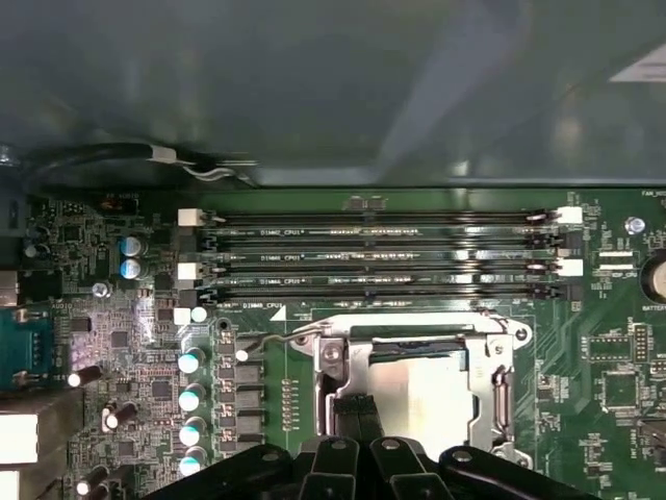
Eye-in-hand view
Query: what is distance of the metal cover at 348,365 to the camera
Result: Approximately 16.7 cm.
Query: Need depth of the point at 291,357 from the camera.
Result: I'd say 17.2 cm.
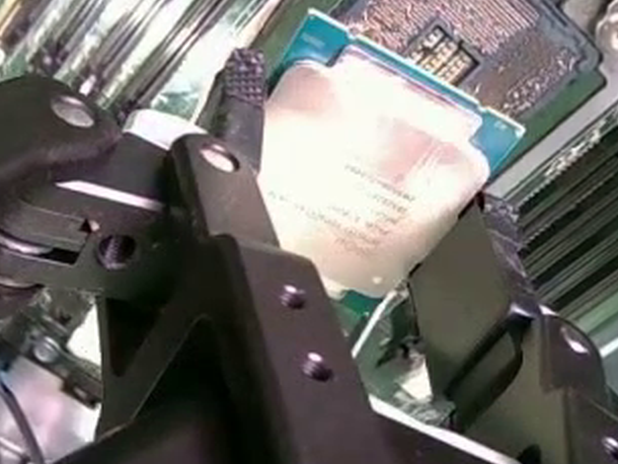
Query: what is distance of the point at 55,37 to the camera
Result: Approximately 17.8 cm.
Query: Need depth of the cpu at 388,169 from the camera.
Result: I'd say 14.5 cm.
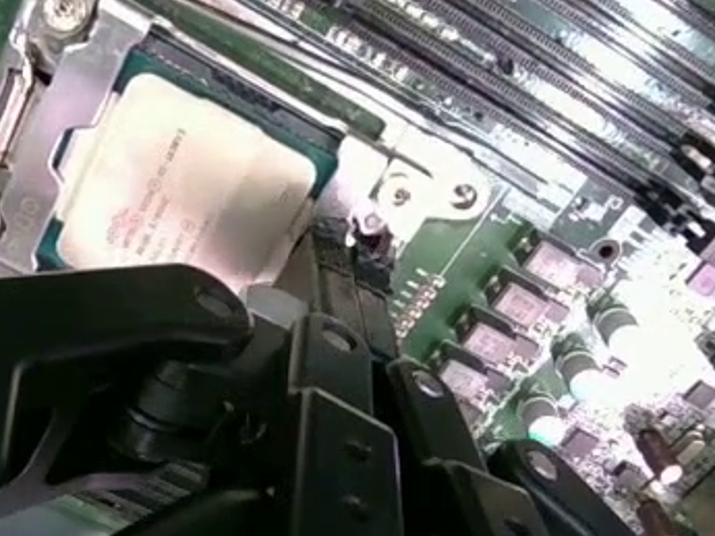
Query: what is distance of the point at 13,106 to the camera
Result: Approximately 14.8 cm.
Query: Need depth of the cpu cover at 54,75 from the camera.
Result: I'd say 14.5 cm.
